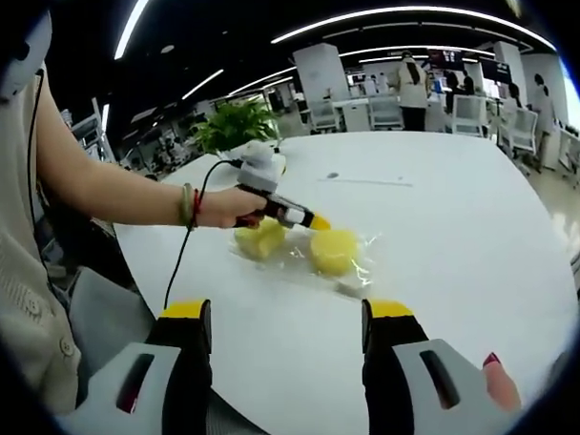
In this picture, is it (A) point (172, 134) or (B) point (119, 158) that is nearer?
(B) point (119, 158)

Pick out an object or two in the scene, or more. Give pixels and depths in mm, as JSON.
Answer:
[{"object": "white table", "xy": [456, 236], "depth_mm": 274}, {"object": "potted plant", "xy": [235, 124], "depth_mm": 740}]

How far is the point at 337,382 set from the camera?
16.7 cm

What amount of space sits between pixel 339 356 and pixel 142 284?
484 millimetres

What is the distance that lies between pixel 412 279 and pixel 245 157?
31.3cm

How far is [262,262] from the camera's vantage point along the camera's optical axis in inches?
14.71

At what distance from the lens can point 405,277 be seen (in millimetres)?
258

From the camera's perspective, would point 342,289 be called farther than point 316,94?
No

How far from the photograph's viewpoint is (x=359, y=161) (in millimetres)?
662

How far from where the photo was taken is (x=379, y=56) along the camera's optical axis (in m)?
3.820

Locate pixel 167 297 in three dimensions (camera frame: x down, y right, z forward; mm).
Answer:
(171, -258, 344)

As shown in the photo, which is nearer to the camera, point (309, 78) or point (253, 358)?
point (253, 358)

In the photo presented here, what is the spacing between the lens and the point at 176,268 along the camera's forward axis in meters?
0.415

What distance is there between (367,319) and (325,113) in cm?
367.3

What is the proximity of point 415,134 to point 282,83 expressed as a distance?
5.186m

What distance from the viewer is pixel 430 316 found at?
0.191 metres

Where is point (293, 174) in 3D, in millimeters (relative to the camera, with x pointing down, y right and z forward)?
(-157, 12, 714)

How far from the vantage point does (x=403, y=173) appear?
1.676 ft
